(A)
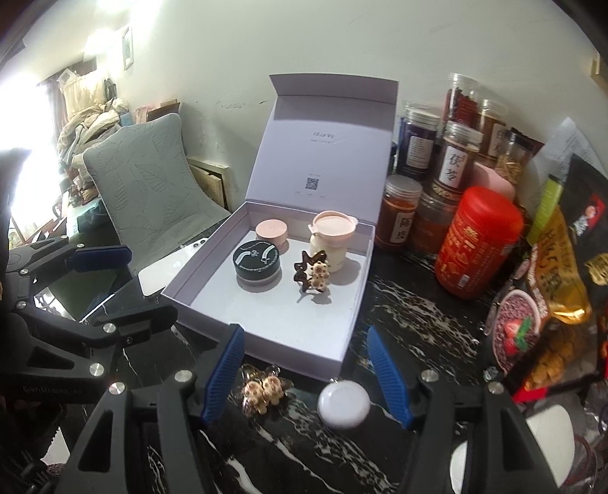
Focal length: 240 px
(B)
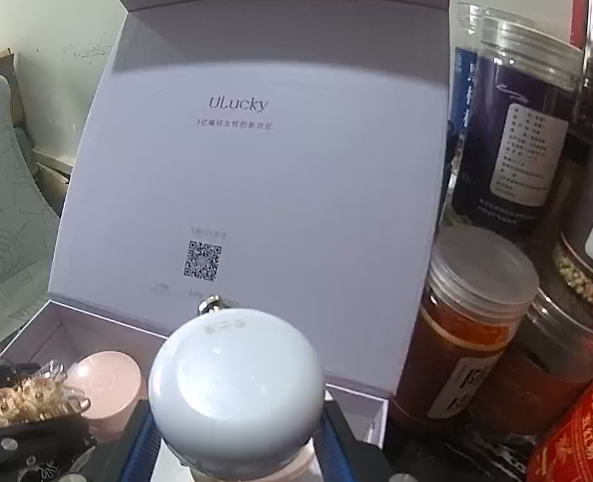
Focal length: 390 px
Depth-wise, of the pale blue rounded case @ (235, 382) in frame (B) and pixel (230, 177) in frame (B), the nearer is the pale blue rounded case @ (235, 382) in frame (B).
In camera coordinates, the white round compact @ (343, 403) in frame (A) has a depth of 187 millimetres.
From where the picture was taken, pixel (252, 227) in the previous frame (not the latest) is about 440 millimetres away.
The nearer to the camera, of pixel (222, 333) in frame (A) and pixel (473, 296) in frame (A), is pixel (222, 333) in frame (A).
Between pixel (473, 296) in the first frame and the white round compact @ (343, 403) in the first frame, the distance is 264 millimetres.
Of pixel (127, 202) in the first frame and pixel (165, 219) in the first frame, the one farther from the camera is pixel (165, 219) in the first frame.
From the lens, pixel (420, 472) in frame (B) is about 197 millimetres away.
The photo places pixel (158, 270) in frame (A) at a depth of 354 millimetres.
